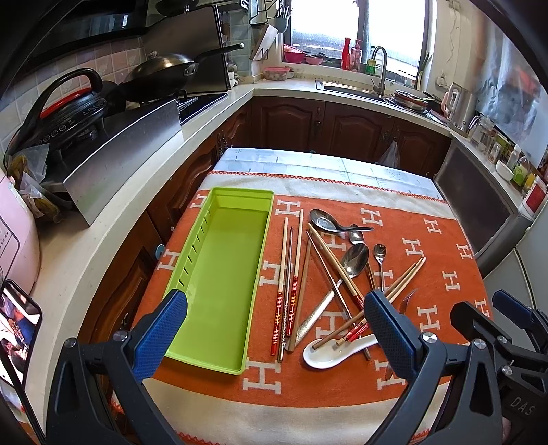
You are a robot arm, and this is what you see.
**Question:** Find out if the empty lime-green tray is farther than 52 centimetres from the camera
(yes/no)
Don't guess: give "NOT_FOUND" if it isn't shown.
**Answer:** no

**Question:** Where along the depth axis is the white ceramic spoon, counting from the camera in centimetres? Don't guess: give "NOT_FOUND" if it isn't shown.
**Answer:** 23.3 centimetres

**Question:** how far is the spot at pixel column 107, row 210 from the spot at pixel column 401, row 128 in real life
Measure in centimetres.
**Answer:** 122.4 centimetres

